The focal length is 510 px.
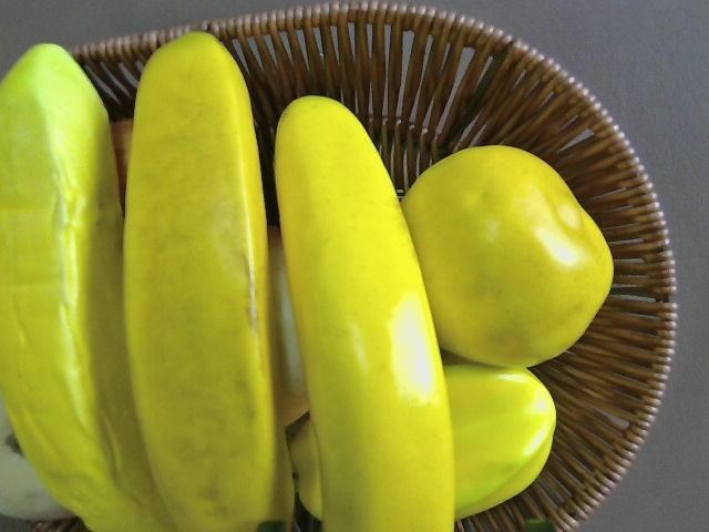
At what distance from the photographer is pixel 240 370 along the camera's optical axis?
0.446 feet

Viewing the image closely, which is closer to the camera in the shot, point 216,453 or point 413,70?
point 216,453

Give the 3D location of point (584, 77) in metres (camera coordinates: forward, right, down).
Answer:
(0.213, 0.095, -0.078)

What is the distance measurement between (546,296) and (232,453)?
101mm

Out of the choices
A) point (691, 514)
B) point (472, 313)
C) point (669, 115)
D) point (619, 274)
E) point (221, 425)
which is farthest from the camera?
point (691, 514)

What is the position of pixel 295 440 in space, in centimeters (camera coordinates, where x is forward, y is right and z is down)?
(18.3, -2.2, 6.3)

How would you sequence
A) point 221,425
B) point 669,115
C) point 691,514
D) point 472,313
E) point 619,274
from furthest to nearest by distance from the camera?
1. point 691,514
2. point 669,115
3. point 619,274
4. point 472,313
5. point 221,425

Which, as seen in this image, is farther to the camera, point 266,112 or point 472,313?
point 266,112

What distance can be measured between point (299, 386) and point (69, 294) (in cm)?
7.4

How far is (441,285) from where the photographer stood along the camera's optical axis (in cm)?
16.1

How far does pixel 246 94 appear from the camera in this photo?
16.8 cm

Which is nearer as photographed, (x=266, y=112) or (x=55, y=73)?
(x=55, y=73)

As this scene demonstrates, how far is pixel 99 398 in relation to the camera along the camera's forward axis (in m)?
0.152

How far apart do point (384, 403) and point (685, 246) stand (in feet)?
0.541

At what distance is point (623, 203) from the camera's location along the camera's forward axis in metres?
0.181

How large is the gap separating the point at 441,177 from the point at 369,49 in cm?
6.1

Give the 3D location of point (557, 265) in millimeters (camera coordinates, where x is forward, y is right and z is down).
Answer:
(153, 60, 0)

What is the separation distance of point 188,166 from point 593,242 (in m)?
0.127

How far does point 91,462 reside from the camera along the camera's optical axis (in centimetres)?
15.2

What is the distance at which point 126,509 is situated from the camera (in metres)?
0.161

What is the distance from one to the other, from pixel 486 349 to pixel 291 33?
12.9 centimetres

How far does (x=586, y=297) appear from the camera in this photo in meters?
0.158

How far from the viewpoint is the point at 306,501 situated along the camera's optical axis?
0.593 ft
